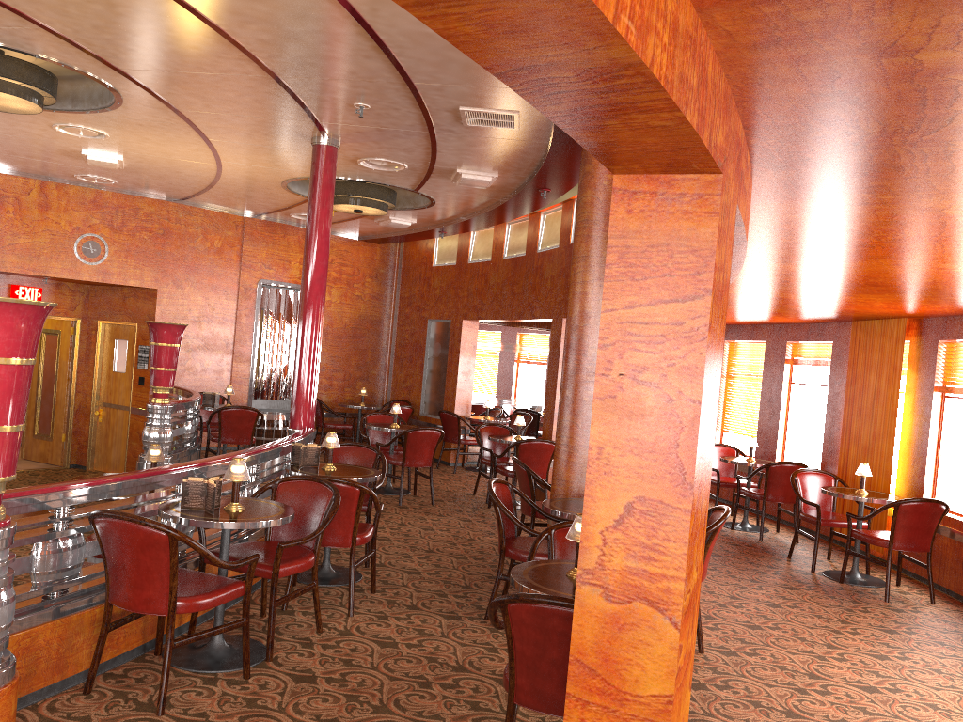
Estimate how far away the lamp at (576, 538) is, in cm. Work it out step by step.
Edge pixels: (577, 514), (571, 578)
Physical span ≈ 26.0 cm
Span in the image = sqrt((577 - 571)^2 + (578 - 514)^2) = 64 px
Focal length ≈ 830 px
Depth = focal length * physical span / span in the image = 830 * 26.0 / 64 = 337.2 cm
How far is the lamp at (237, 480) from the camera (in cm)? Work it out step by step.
Edge pixels: (242, 457), (229, 513)
Physical span ≈ 28.0 cm
Span in the image = sqrt((242 - 229)^2 + (513 - 457)^2) = 57 px
Depth = focal length * physical span / span in the image = 830 * 28.0 / 57 = 407.7 cm
